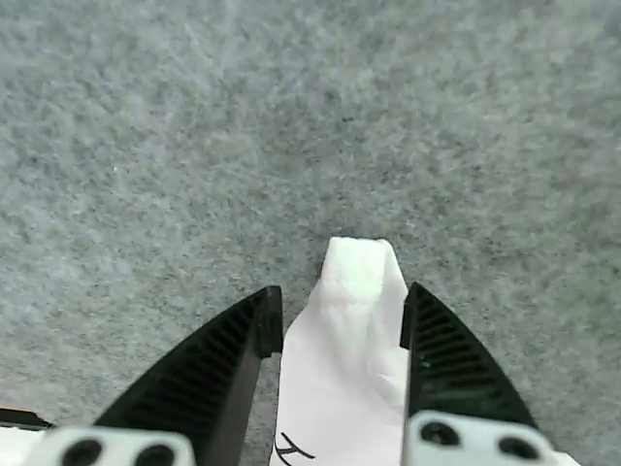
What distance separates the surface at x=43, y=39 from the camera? Roughly 11 centimetres.
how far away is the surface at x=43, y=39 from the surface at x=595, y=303 Straight line: 16 centimetres.
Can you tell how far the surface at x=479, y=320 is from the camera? 14 centimetres or so.
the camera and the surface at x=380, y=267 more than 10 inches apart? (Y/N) N.
